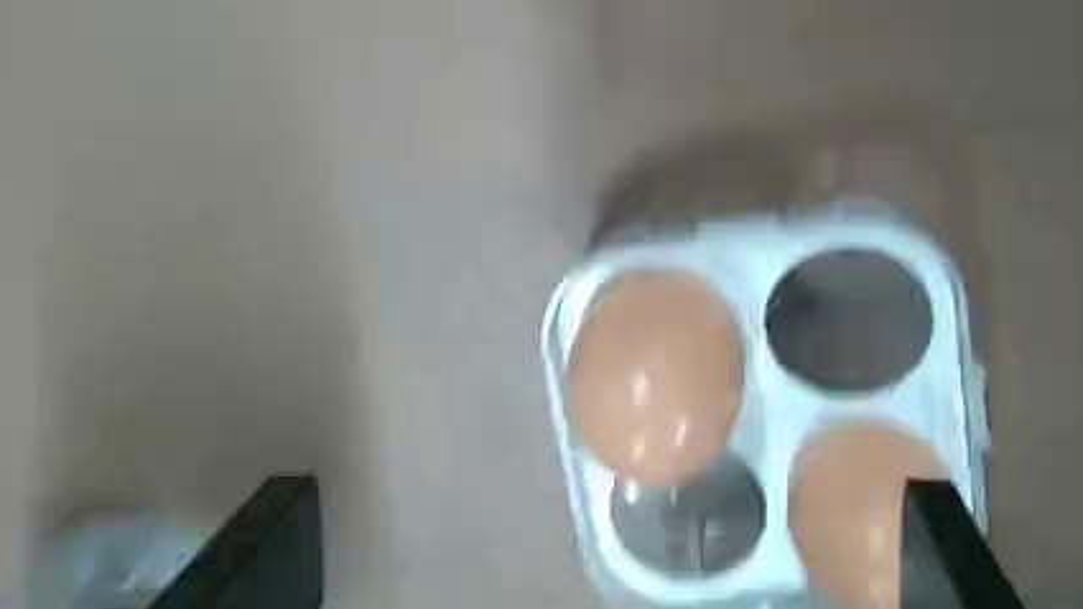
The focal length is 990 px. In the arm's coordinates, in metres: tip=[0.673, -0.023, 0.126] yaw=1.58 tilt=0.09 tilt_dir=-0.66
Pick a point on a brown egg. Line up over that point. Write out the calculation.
Brown egg: at (656, 363)
Going straight down, the gripper lands at: (658, 327)
Offset right in the picture ~ 0.000 m
Offset up in the picture ~ -0.006 m
Picture right, in the arm's axes = (cos(yaw), sin(yaw)) = (cos(1.58), sin(1.58)) = (-0.009, 1.000)
Picture up, in the arm's axes = (-sin(yaw), cos(yaw)) = (-1.000, -0.009)
Move = offset right * picture right + offset up * picture up = 0.000 * (-0.009, 1.000) + (-0.006) * (-1.000, -0.009) = (0.006, 0.000) m
Target = tip + move = (0.673, -0.023) + (0.006, 0.000) = (0.679, -0.023) m
Length of the move = sqrt(0.006**2 + 0.000**2) = 0.006 m
Lined up to begin with (within 0.02 m)? 0.006 < 0.02, so yes
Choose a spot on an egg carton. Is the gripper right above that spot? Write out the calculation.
Egg carton: at (696, 554)
Going straight down, the gripper lands at: (658, 327)
Offset right in the picture ~ 0.008 m
Offset up in the picture ~ -0.069 m
Picture right, in the arm's axes = (cos(yaw), sin(yaw)) = (cos(1.58), sin(1.58)) = (-0.009, 1.000)
Picture up, in the arm's axes = (-sin(yaw), cos(yaw)) = (-1.000, -0.009)
Move = offset right * picture right + offset up * picture up = 0.008 * (-0.009, 1.000) + (-0.069) * (-1.000, -0.009) = (0.069, 0.009) m
Target = tip + move = (0.673, -0.023) + (0.069, 0.009) = (0.742, -0.014) m
Length of the move = sqrt(0.069**2 + 0.009**2) = 0.070 m
Lined up (within 0.02 m)? 0.070 >= 0.02, so no
